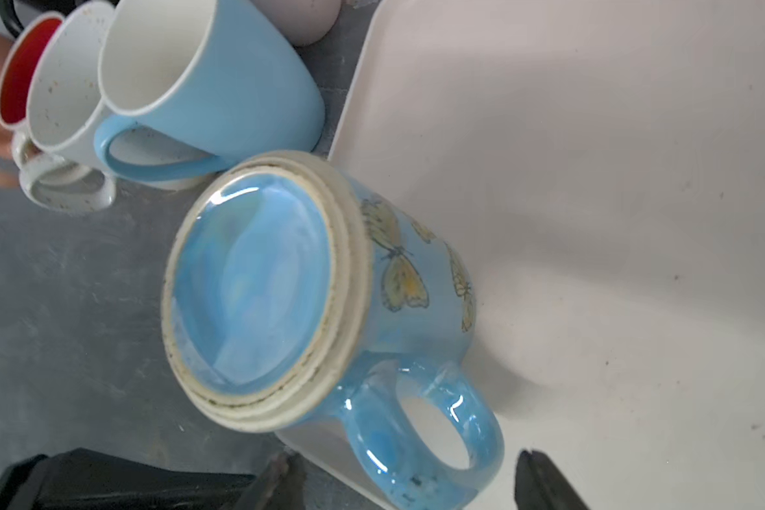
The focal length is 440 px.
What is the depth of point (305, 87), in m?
0.263
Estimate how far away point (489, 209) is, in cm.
22.7
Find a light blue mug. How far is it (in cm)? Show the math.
Pixel: (320, 299)
Endpoints: (304, 421), (403, 213)
Apparent size = √((403 - 304)² + (421 - 213)²) = 230 px
Physical size ≈ 6.9 cm
Depth = focal length · physical size / apparent size = 440 · 6.9 / 230 = 13.2 cm
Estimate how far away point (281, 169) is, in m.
0.138
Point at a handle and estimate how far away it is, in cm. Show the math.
Pixel: (429, 488)
Endpoints: (372, 368), (473, 497)
Apparent size = √((473 - 372)² + (497 - 368)²) = 164 px
Physical size ≈ 4.7 cm
Depth = focal length · physical size / apparent size = 440 · 4.7 / 164 = 12.6 cm
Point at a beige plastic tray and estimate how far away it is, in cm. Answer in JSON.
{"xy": [723, 161], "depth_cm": 18.7}
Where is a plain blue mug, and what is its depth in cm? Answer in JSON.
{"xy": [204, 74], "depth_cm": 19.8}
